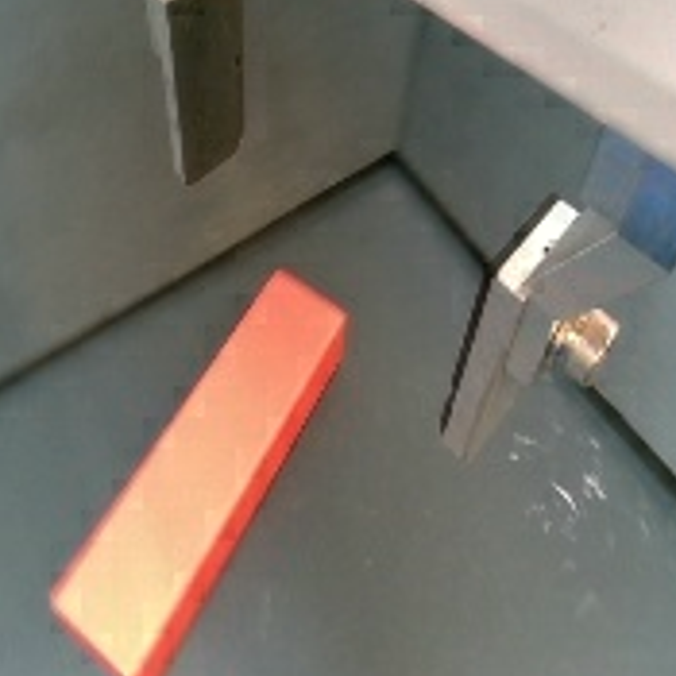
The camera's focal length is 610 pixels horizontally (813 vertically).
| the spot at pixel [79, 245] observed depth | 11 inches |
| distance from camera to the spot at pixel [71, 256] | 11 inches |
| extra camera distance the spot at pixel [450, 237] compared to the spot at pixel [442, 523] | 3 inches |
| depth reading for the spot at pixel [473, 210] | 13 inches |
